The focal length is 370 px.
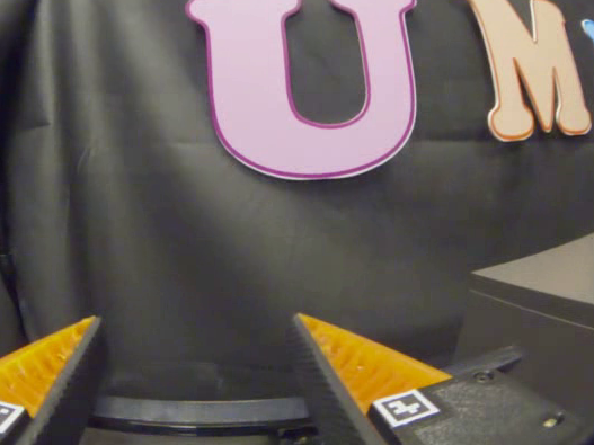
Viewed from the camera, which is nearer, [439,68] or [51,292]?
[51,292]

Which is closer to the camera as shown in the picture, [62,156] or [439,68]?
[62,156]

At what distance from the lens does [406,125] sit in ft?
1.496

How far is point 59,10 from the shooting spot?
344 mm

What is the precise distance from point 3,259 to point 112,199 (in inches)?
6.85

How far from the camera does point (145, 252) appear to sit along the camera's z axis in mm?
460

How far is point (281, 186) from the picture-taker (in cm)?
46.7

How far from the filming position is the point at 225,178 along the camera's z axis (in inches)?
18.07

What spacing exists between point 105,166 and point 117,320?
25.1 cm

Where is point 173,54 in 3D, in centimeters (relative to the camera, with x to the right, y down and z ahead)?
(-15.6, -25.4, 42.0)

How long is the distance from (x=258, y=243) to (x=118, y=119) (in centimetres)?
26.6

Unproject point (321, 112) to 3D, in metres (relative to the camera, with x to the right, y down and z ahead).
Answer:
(0.036, -0.157, 0.449)

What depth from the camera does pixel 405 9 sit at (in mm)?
413

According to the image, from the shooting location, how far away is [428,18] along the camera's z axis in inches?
16.86

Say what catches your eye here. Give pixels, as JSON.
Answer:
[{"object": "washing machine", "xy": [196, 427]}]

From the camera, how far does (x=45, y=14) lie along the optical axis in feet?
1.063

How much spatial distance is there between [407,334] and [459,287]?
4.21 inches

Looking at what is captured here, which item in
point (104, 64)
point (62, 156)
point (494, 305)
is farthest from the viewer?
point (104, 64)
